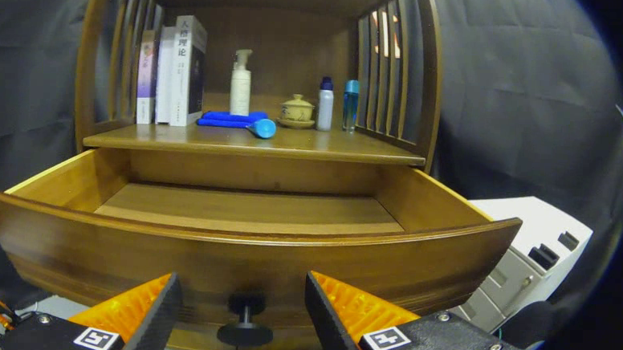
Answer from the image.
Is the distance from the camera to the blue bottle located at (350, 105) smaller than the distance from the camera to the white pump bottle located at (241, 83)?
no
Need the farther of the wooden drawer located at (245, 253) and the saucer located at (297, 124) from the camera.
the saucer
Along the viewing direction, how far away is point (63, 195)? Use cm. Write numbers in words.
twenty-one centimetres
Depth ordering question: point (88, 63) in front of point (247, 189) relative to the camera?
yes
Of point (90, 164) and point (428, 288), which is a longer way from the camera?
point (90, 164)
